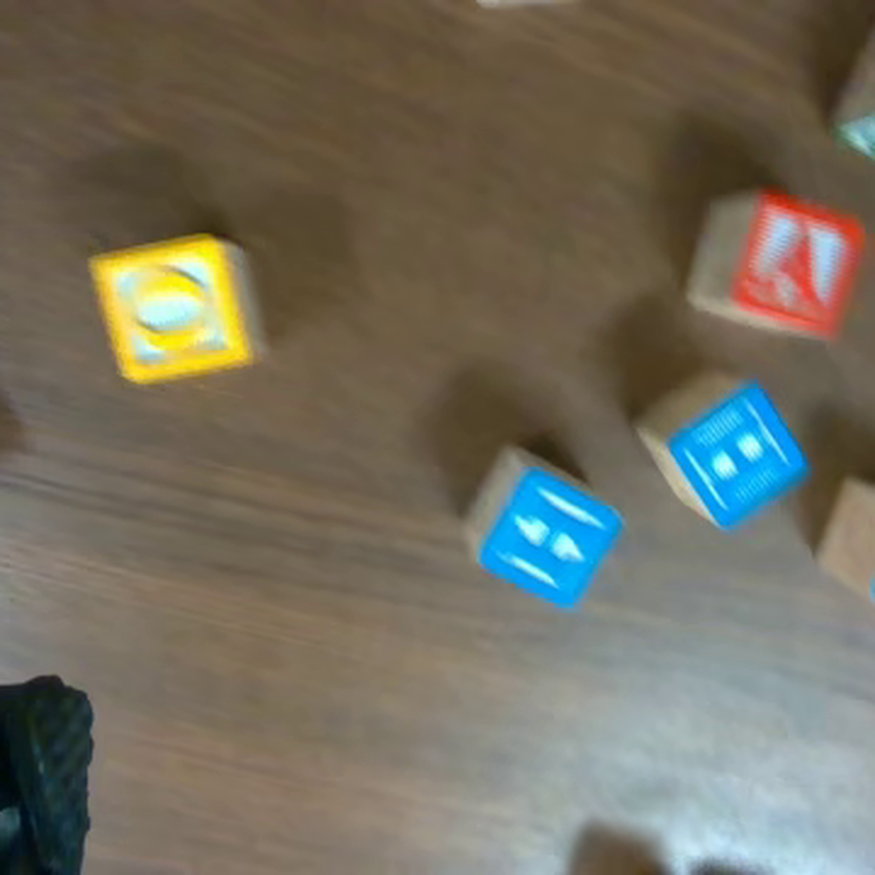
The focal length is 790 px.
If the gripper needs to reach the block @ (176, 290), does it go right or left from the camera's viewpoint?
left
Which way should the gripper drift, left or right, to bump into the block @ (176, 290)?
left
